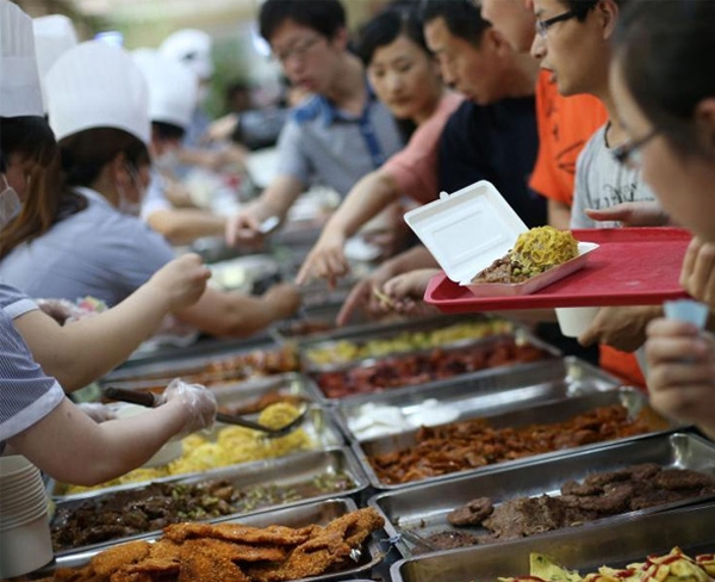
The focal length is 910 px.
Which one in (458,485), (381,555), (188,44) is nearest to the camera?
(381,555)

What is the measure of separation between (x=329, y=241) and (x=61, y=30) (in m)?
1.23

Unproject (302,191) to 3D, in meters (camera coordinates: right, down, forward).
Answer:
(-0.28, -0.51, 4.62)

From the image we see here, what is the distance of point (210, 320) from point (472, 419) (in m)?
1.04

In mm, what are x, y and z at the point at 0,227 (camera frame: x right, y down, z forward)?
(-825, -147, 2098)

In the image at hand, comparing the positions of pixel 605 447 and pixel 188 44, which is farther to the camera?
pixel 188 44

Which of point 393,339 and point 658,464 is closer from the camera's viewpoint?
point 658,464

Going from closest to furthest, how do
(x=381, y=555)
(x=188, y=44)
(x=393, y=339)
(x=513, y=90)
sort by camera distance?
1. (x=381, y=555)
2. (x=513, y=90)
3. (x=393, y=339)
4. (x=188, y=44)

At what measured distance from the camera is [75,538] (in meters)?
2.13

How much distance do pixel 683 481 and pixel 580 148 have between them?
97 centimetres

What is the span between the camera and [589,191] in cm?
227

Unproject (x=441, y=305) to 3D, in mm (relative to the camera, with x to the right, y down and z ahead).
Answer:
(150, 27, 1622)

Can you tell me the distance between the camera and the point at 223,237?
564cm

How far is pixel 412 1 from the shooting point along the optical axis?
156 inches

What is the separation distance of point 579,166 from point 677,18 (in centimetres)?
120

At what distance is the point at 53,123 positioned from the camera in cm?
310

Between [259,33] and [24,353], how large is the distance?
3.08m

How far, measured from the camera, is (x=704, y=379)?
1153mm

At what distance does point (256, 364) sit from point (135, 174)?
3.17 feet

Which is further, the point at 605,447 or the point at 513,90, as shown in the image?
the point at 513,90

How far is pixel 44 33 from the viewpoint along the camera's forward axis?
3.14 meters

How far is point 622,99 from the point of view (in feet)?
3.99

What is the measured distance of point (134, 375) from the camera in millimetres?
3734
